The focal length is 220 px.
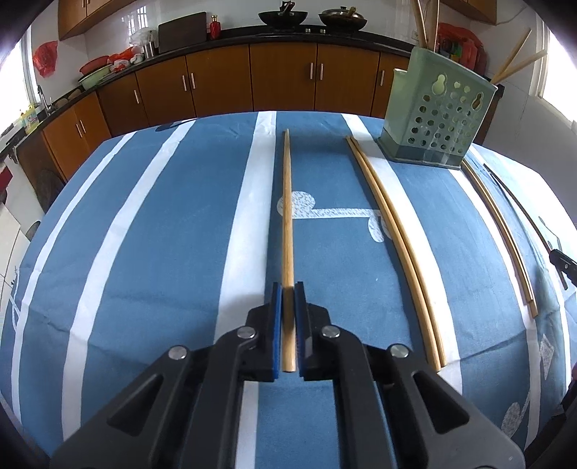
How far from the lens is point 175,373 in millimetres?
49

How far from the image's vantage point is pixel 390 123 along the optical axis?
8.72 inches

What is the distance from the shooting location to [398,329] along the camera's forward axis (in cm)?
11.5

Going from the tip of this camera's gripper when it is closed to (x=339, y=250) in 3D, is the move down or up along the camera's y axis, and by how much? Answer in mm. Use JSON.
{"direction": "up", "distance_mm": 24}

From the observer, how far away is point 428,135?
200mm

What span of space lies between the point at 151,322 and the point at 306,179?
174mm

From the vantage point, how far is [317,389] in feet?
0.32

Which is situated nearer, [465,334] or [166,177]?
[465,334]

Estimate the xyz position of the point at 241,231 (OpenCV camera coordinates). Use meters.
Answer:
(-0.034, -0.003, 0.163)

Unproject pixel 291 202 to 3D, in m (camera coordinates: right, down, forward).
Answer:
(0.003, -0.027, 0.181)

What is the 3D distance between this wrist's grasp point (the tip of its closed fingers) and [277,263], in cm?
2.3

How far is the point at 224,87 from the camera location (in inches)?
41.39

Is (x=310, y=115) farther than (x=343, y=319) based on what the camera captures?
Yes

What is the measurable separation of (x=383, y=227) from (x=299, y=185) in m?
0.08

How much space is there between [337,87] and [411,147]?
1165 millimetres

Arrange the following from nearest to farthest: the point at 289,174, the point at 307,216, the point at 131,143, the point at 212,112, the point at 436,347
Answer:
the point at 436,347 → the point at 307,216 → the point at 289,174 → the point at 131,143 → the point at 212,112

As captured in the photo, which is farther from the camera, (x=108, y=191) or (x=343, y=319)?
(x=108, y=191)

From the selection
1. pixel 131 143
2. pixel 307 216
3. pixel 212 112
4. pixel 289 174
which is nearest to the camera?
pixel 307 216

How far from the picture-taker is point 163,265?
5.62 inches

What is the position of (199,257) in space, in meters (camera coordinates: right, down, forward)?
(-0.063, 0.016, 0.148)

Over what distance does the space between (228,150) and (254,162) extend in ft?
0.14

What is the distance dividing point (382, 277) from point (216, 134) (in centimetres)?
26.0

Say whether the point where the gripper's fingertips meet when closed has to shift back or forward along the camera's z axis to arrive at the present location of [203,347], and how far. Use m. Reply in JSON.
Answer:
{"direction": "back", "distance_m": 0.021}

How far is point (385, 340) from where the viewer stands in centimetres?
11.3

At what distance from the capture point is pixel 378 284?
13.6 cm

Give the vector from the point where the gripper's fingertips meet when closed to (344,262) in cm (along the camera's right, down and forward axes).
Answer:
(3.8, -1.6, 1.6)

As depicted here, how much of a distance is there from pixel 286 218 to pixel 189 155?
16.1 centimetres
